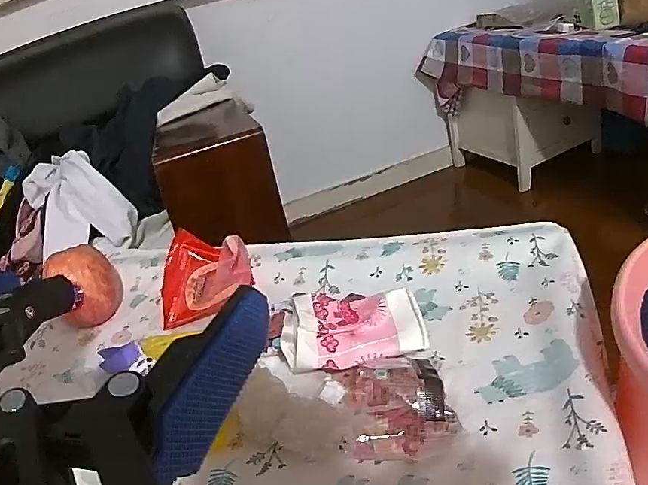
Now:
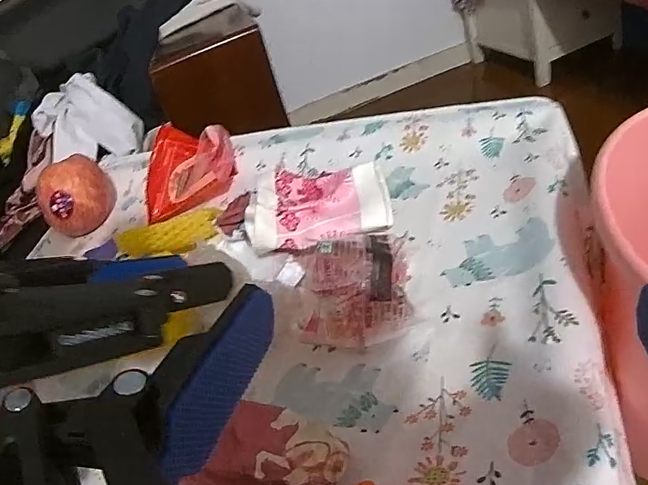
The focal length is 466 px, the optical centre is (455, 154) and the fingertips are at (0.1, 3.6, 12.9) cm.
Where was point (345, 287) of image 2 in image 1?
[396, 409]
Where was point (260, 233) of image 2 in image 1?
[302, 354]
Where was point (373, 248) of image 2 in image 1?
[423, 374]
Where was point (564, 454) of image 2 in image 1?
out of view
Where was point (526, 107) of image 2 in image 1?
[537, 232]
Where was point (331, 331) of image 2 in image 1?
[377, 446]
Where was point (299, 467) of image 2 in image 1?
out of view
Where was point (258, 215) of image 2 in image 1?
[300, 337]
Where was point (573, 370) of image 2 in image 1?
[607, 470]
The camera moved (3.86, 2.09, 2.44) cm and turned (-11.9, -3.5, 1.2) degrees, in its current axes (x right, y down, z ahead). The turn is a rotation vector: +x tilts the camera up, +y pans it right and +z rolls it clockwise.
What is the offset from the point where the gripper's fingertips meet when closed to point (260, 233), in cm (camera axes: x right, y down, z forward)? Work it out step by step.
Same point in image 1: (302, 354)
Lens distortion: large, but it has little effect on this depth
Corrected for the turn = (302, 354) rotated by (11.9, 3.5, -1.2) degrees = (344, 248)
Shift in x = 344 − 260 = 84 px
Pixels from centre = 344 − 455 = -111 px
Depth = (focal length × move right − pixels from centre × move ahead) / shift = (466 × 3.86 − (-111) × 2.44) / 84 = (1798.76 − (-270.84)) / 84 = 2069.6 / 84 = 24.6 cm
Right of the camera ≈ -11.1 cm
Down from the camera ≈ 4.5 cm
From the fingertips = (right, down, depth) − fingertips = (-11.1, 4.5, 24.6) − (0.1, 3.6, 12.9) = (-11.2, 0.9, 11.7) cm
Would the fingertips close on that exact spot? no
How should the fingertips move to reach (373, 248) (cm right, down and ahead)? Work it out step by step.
Same point in image 1: (423, 374)
Lens distortion: large, but it has little effect on this depth
Corrected for the turn = (423, 374) rotated by (11.9, 3.5, -1.2) degrees = (456, 265)
Shift in x = 456 − 373 = 83 px
Pixels from centre = 456 − 455 = 1 px
Depth = (focal length × move right − pixels from centre × move ahead) / shift = (466 × 3.86 − 1 × 2.44) / 83 = (1798.76 − 2.44) / 83 = 1796.32 / 83 = 21.6 cm
Right of the camera = (x − centre x) × depth / focal length = (373 − 455) × 21.6 / 466 = -3.8 cm
Down from the camera = (y − centre y) × depth / focal length = (248 − 154) × 21.6 / 466 = 4.4 cm
From the fingertips = (right, down, depth) − fingertips = (-3.8, 4.4, 21.6) − (0.1, 3.6, 12.9) = (-3.9, 0.8, 8.7) cm
Would the fingertips close on that exact spot? no
